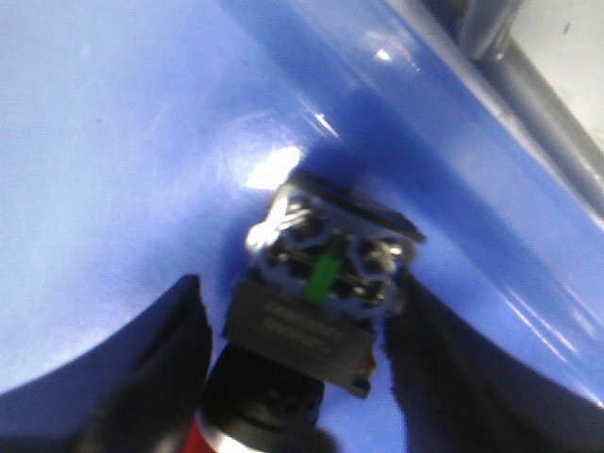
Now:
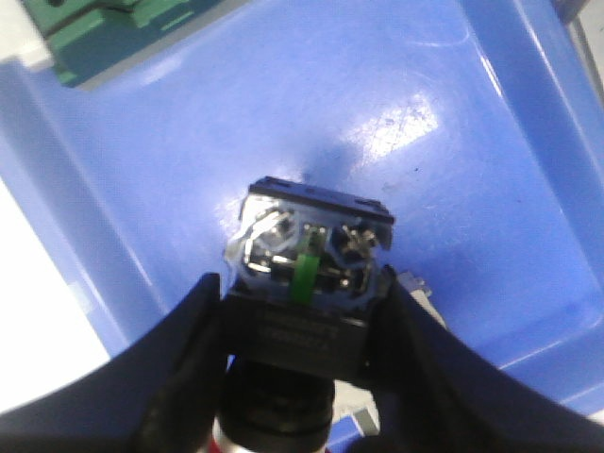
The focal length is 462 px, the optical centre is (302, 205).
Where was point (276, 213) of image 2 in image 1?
moved
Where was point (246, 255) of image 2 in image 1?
moved
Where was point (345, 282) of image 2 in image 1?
moved
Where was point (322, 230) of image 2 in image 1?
moved
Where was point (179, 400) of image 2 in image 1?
on the gripper
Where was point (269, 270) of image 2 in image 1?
moved
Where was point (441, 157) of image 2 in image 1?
hidden
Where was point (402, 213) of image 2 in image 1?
hidden
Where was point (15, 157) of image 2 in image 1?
out of view
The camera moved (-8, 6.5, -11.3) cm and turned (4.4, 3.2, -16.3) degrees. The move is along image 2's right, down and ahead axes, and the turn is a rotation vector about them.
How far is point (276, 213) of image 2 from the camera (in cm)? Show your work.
Match in image 1: it moved, so can't triangulate
Depth by eye: about 11.0 cm
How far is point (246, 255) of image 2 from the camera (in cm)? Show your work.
Match in image 1: it moved, so can't triangulate
Depth by eye: about 11.1 cm
